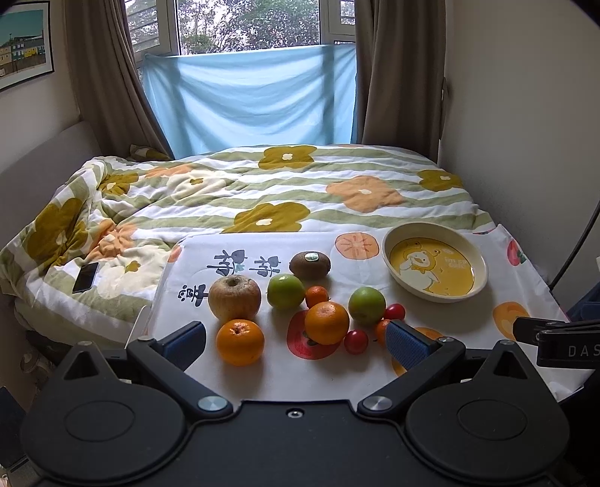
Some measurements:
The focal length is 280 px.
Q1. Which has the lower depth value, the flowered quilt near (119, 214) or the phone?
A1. The phone

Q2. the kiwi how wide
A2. About 4.4cm

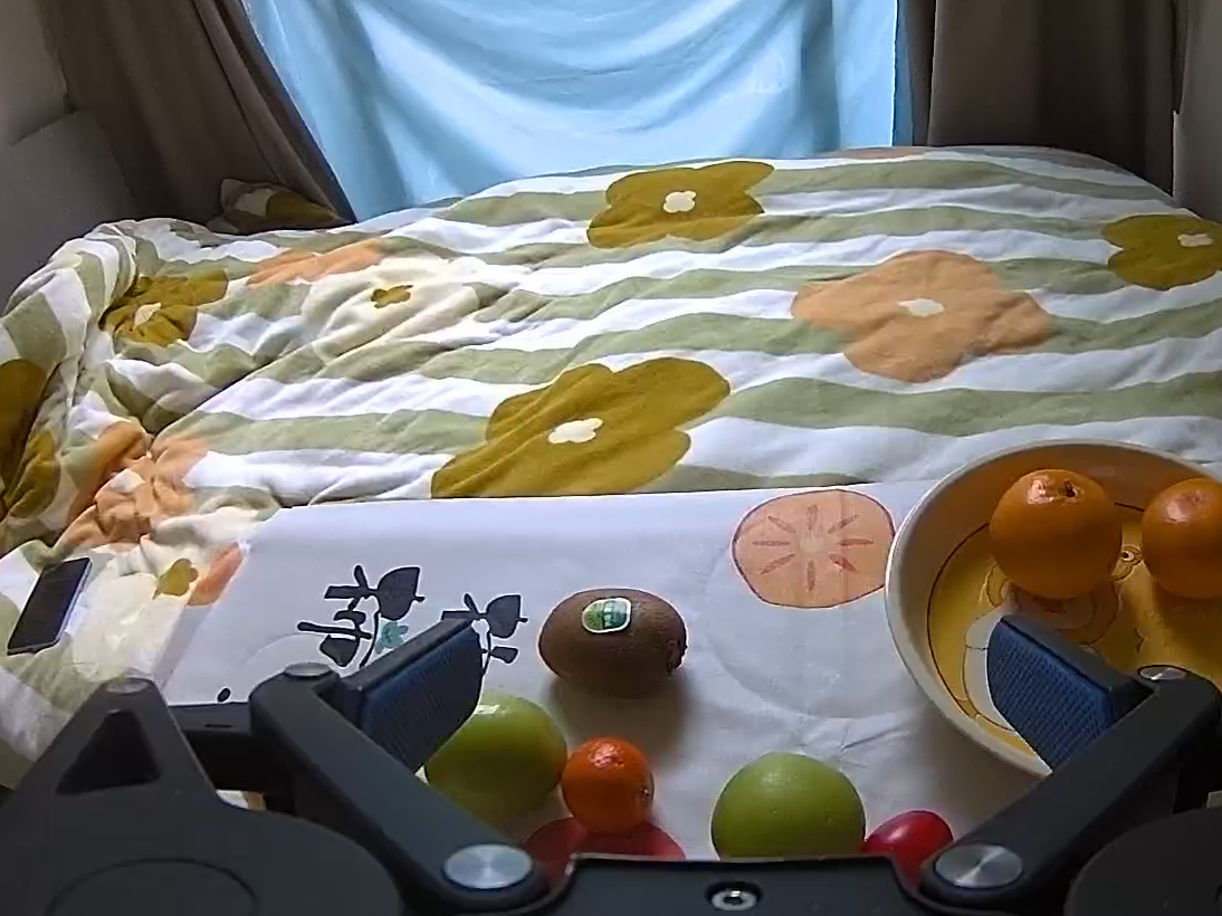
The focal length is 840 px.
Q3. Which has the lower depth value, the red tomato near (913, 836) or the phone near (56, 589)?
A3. The red tomato

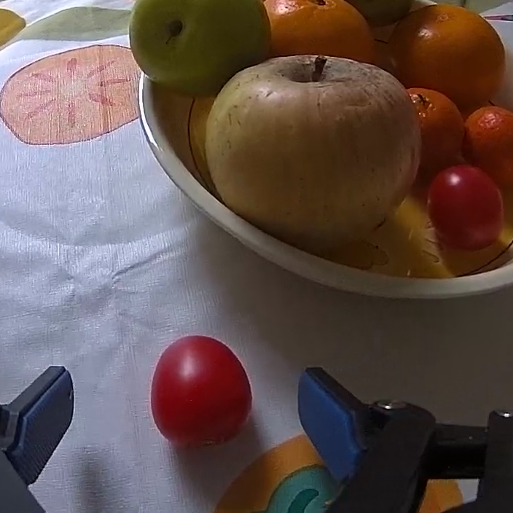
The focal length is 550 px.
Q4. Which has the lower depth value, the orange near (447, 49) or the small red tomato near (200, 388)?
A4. The small red tomato

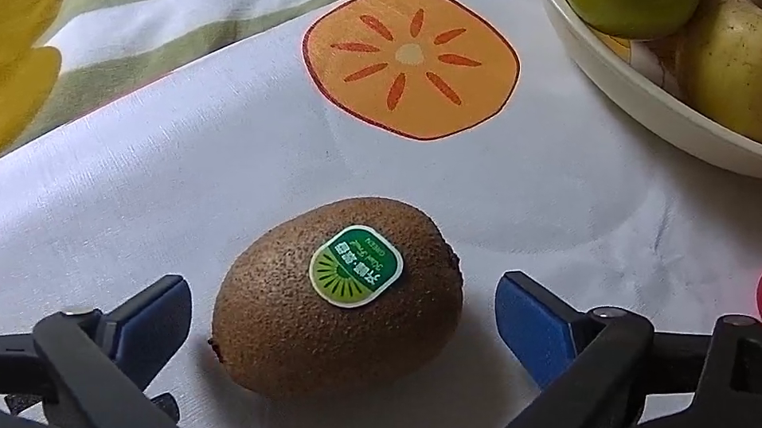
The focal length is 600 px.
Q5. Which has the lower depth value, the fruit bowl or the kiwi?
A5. The kiwi

